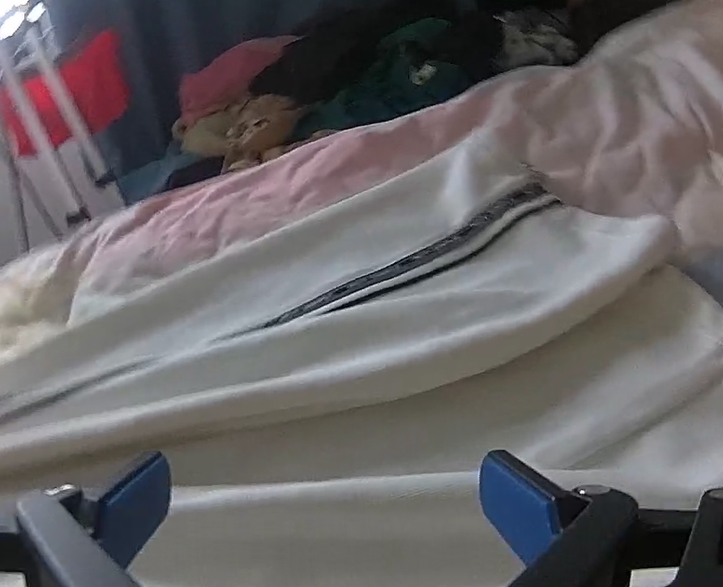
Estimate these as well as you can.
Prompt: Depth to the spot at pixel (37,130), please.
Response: 1.028 metres.

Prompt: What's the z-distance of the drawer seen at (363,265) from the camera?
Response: No drawer in view.

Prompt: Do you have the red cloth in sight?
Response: Yes.

